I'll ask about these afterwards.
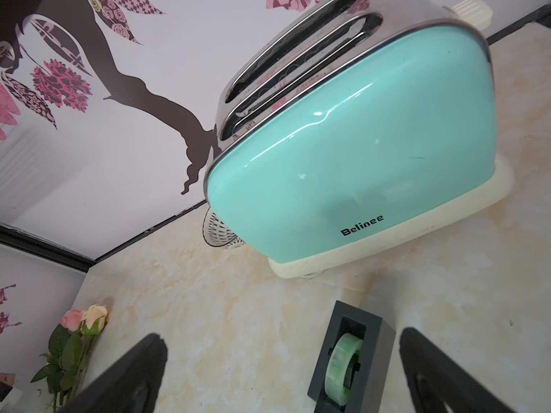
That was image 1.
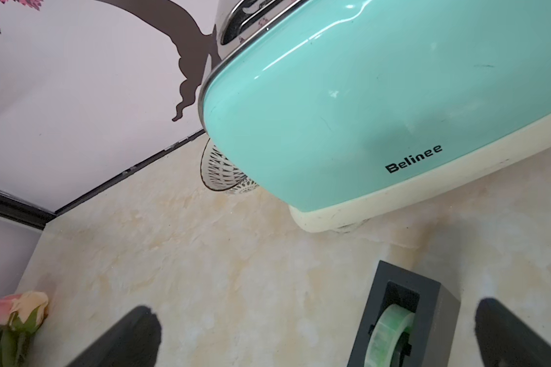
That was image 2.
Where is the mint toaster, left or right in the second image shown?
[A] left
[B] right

B

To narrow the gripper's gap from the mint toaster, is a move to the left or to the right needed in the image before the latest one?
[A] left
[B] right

B

